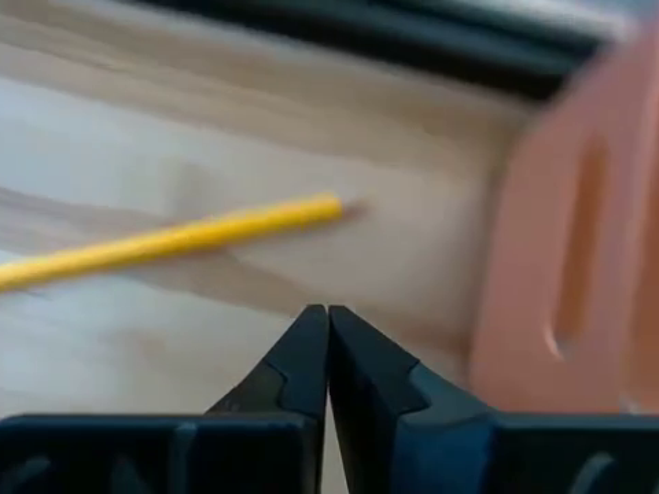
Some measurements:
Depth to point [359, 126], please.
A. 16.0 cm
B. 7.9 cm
A
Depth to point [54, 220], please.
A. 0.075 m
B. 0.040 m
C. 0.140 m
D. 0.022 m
C
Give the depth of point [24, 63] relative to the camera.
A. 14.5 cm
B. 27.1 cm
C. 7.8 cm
A
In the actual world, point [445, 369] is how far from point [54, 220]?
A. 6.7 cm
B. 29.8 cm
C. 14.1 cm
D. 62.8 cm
C
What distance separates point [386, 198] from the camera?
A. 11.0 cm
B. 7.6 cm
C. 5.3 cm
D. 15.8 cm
D
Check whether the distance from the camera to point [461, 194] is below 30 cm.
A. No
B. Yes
B
